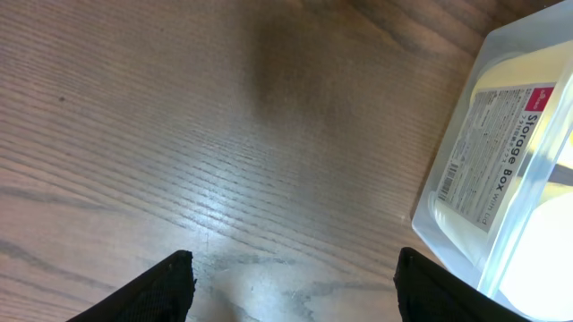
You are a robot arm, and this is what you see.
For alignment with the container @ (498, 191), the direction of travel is right.
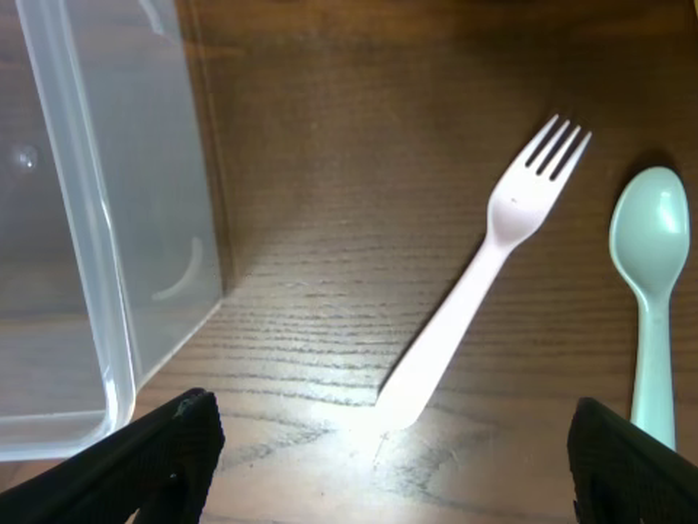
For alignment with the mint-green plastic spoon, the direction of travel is right.
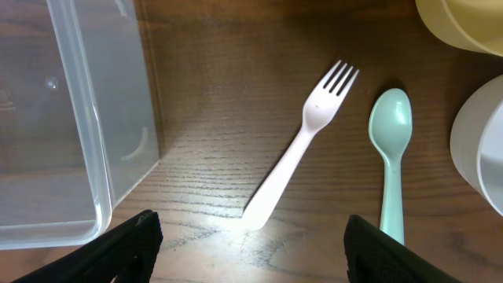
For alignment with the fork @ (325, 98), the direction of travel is right.
